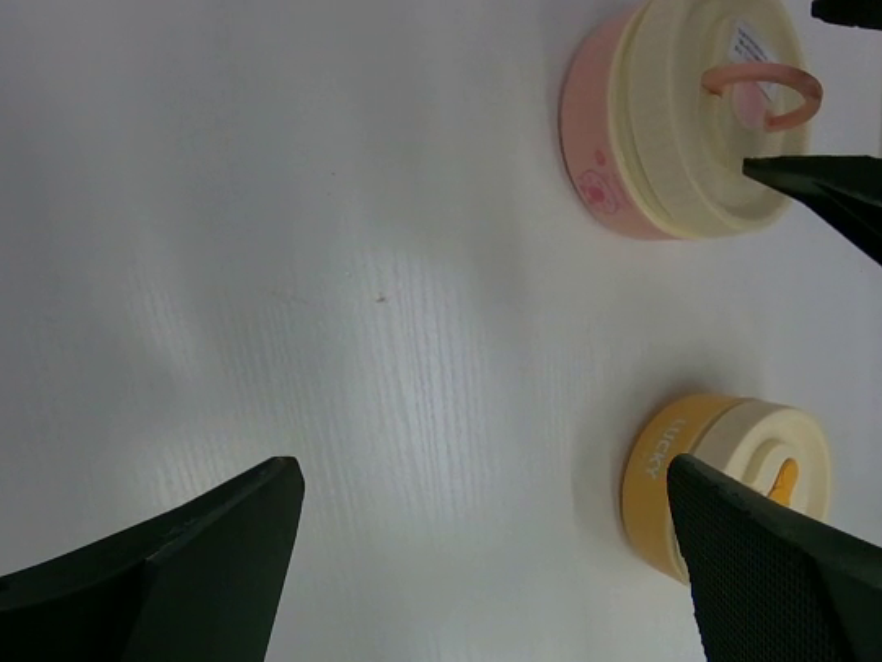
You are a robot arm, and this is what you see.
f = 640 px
(1) distance left right from fingers to the pink handle near column 786, row 75, in metres? Reply in plain English.
Solution: About 0.130 m right, I think.
(2) What's the depth of the pink handle near column 786, row 75 in this frame, in metres? Reply in plain English.
Solution: The pink handle near column 786, row 75 sits about 0.269 m away.
